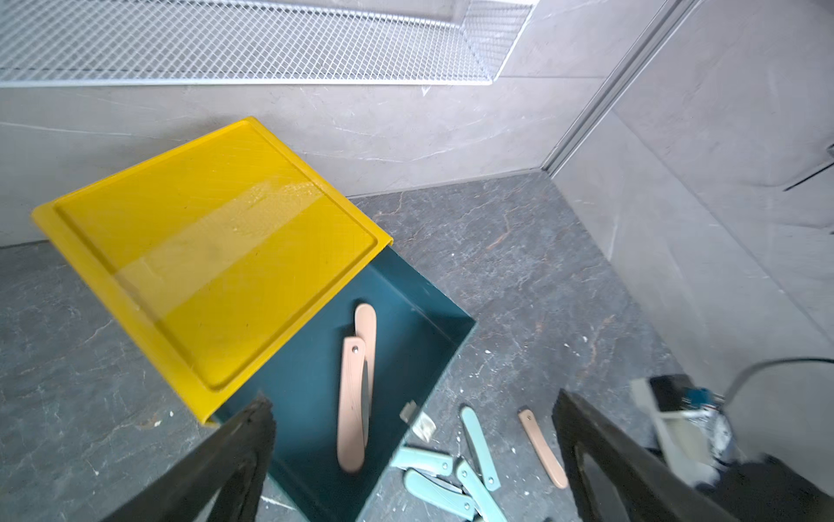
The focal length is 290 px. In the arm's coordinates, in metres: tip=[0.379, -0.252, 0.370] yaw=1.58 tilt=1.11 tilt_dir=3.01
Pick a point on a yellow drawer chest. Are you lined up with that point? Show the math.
Yellow drawer chest: pixel (203, 235)
Spot straight below the gripper: (358, 449)
Offset right in the image ≈ -0.147 m
Offset up in the image ≈ 0.132 m
Image right, in the arm's axes = (cos(yaw), sin(yaw)) = (cos(1.58), sin(1.58)) = (-0.009, 1.000)
Image up, in the arm's axes = (-sin(yaw), cos(yaw)) = (-1.000, -0.009)
Move = offset right × image right + offset up × image up = -0.147 × (-0.009, 1.000) + 0.132 × (-1.000, -0.009) = (-0.131, -0.148) m
Goal = tip + move = (0.379, -0.252) + (-0.131, -0.148) = (0.248, -0.400) m
Length of the move = √((-0.131)² + (-0.148)²) = 0.198 m
Lined up (within 0.02 m)? 0.198 ≥ 0.02, so no
